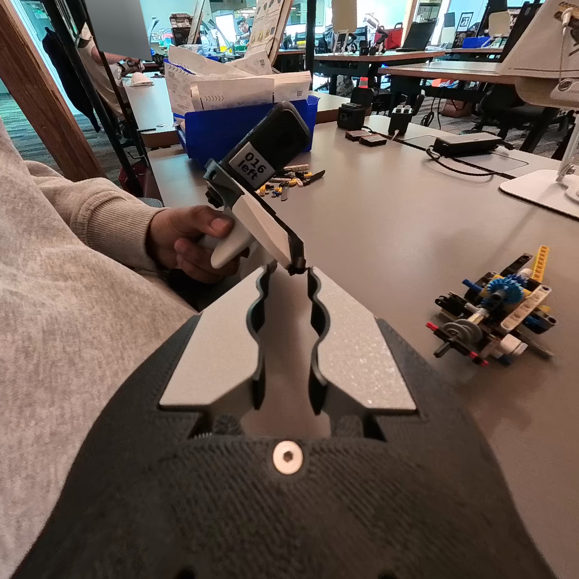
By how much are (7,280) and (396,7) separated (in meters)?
7.477

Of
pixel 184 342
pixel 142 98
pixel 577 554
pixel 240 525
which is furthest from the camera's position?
pixel 142 98

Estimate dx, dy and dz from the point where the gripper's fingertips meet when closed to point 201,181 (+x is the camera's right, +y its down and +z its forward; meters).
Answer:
(-0.173, -0.199, 0.324)

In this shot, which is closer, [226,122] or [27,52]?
[226,122]

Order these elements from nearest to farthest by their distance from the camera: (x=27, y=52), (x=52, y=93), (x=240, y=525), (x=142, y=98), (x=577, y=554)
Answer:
(x=240, y=525) → (x=577, y=554) → (x=142, y=98) → (x=27, y=52) → (x=52, y=93)

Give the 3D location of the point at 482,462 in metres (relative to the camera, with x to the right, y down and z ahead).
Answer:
(0.042, 0.038, 0.053)

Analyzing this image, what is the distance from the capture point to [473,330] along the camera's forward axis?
17.3 centimetres

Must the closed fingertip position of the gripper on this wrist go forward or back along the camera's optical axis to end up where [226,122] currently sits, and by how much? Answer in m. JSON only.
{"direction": "forward", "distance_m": 0.317}

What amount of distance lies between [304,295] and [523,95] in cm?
43.9

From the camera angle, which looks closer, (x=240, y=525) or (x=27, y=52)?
(x=240, y=525)

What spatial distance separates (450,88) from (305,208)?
6.635 ft

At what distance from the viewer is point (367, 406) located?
6.3cm

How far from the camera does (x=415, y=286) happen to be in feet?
0.861

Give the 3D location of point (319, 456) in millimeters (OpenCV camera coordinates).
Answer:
(6, 34, 50)

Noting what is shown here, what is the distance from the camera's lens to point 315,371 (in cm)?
7.4

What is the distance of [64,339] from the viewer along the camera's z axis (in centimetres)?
12.7

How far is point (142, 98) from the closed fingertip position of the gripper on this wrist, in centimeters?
138.5

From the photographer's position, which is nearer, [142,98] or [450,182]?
[450,182]

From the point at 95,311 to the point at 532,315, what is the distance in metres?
0.322

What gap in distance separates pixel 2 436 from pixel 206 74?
60.3cm

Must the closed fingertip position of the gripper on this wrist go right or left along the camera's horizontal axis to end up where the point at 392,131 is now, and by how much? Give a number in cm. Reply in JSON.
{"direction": "right", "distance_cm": 28.3}

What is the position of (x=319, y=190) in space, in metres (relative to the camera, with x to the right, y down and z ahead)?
(0.053, -0.177, 0.436)

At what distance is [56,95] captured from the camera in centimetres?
125.9

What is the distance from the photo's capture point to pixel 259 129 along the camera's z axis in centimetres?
23.1

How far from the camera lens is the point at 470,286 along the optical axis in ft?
0.684

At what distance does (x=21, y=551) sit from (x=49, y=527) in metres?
0.072

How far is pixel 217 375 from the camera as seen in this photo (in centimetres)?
7.1
